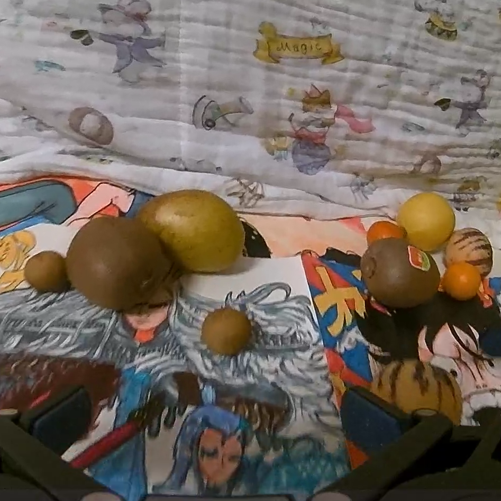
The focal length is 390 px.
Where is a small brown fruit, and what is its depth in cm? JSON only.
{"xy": [226, 330], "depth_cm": 21.5}
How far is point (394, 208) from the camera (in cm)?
36.4
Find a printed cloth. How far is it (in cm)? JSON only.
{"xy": [212, 59], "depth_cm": 25.3}
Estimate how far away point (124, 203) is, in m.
0.298
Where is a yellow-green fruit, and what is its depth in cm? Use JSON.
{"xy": [193, 229], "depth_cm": 24.4}
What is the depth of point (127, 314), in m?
0.238
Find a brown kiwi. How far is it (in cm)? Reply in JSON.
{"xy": [117, 263], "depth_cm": 21.5}
